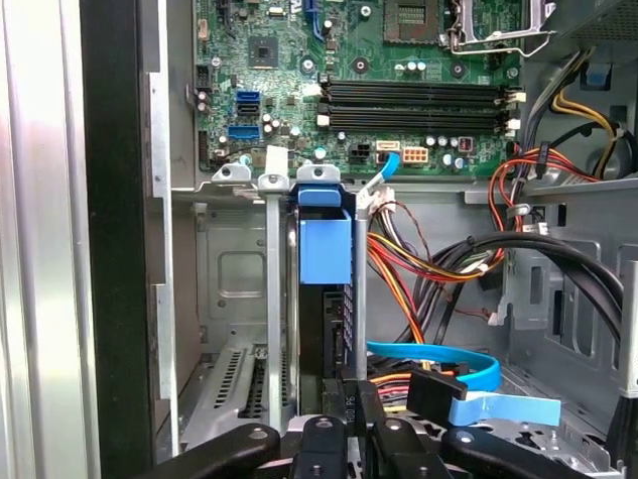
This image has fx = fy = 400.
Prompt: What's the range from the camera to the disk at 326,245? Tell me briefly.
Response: Approximately 162 millimeters.

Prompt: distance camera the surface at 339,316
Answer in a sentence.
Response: It's about 170 millimeters away.

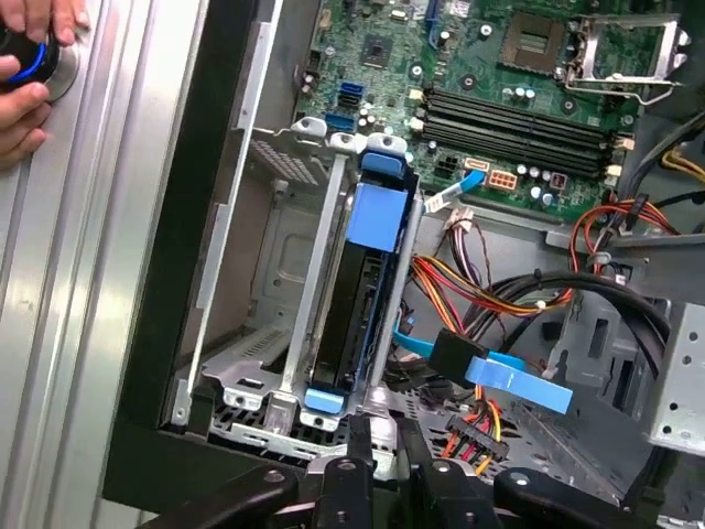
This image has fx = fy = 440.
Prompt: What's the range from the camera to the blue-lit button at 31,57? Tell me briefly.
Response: Approximately 324 millimeters.

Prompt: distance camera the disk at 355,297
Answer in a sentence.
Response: It's about 195 millimeters away.

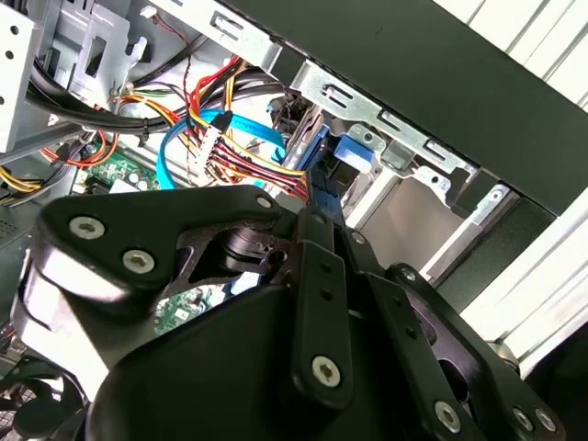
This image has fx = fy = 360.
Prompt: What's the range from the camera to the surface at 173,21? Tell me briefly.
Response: Approximately 281 millimeters.

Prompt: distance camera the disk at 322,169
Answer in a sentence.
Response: It's about 166 millimeters away.

